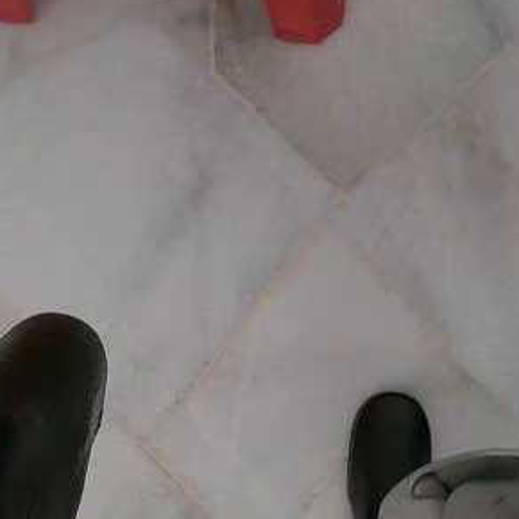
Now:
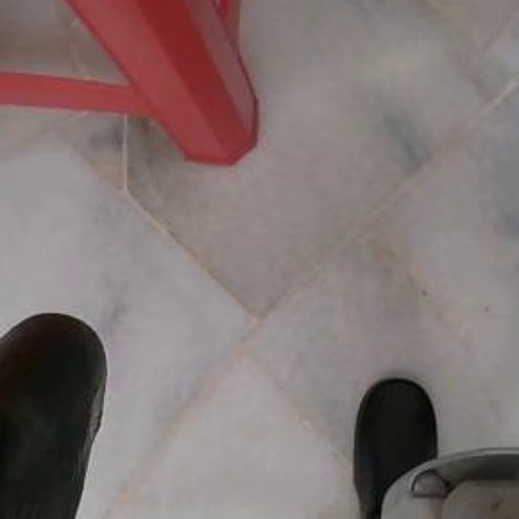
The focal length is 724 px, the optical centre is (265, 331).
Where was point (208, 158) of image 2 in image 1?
[296, 35]
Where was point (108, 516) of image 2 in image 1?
[190, 388]
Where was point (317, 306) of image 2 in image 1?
[402, 180]
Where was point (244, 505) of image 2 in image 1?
[328, 377]
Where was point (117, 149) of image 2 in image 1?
[204, 29]
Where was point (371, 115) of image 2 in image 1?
out of view
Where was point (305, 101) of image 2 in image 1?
out of view
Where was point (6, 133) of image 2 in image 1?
[93, 12]
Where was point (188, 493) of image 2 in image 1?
[272, 365]
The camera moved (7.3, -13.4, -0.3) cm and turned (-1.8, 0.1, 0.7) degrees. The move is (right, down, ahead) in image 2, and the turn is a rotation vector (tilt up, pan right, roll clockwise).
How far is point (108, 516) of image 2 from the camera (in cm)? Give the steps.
In image 1: (190, 388)
Lens distortion: small
Without the rotation = (190, 388) rotated by (1.8, -0.1, -0.7) degrees = (189, 366)
Disparity in y = 366 - 516 = -150 px
Pixels from centre = 366 - 331 = 35 px
Depth = (focal length * move down - pixels from centre * move ahead) / disparity = (724 * (-13.4) - 35 * (-0.3)) / (-150) = (-9701.6 - (-10.5)) / (-150) = -9691.1 / (-150) = 64.6 cm
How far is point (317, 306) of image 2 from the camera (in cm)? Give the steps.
In image 1: (402, 180)
Lens distortion: small
Without the rotation = (402, 180) rotated by (1.8, -0.1, -0.7) degrees = (400, 154)
Disparity in y = 154 - 306 = -152 px
Pixels from centre = 154 - 331 = -177 px
Depth = (focal length * move down - pixels from centre * move ahead) / disparity = (724 * (-13.4) - (-177) * (-0.3)) / (-152) = (-9701.6 - 53.1) / (-152) = -9754.7 / (-152) = 64.2 cm
